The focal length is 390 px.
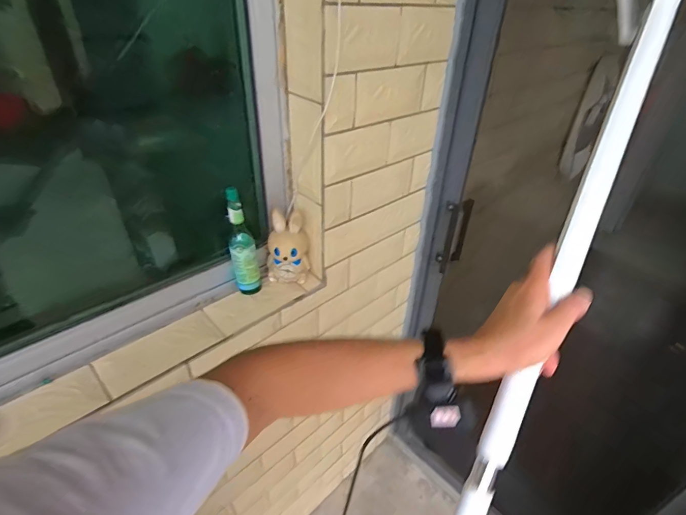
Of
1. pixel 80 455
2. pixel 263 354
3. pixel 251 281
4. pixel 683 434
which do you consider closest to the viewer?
pixel 80 455

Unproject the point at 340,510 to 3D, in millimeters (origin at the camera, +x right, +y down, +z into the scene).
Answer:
(-5, 998, 1562)

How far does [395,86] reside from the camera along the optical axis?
79.5 centimetres

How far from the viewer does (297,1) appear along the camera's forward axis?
67.0 cm

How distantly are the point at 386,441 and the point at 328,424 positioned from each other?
543 millimetres

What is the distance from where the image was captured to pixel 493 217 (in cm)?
153.3

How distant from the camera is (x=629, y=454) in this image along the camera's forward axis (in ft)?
5.001

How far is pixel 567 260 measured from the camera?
40.4cm

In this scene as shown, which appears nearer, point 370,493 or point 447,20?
point 447,20

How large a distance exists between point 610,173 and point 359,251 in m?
0.629

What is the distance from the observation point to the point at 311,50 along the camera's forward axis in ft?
2.299

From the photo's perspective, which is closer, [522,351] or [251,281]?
[522,351]

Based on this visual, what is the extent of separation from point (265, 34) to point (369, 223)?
442mm

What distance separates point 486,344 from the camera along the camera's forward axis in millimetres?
379

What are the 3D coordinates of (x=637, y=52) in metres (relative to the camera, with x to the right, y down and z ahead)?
(0.334, -0.232, 0.416)

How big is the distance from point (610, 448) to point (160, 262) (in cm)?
232.7

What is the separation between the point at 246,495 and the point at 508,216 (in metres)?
1.298

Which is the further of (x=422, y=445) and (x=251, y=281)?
(x=422, y=445)

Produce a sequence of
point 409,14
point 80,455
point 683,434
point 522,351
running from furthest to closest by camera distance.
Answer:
point 683,434 → point 409,14 → point 522,351 → point 80,455

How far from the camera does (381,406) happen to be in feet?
5.041

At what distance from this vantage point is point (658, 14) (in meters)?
0.417

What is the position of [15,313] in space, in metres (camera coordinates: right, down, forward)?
(-0.701, 0.121, 0.920)

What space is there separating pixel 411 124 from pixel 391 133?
6.4 cm
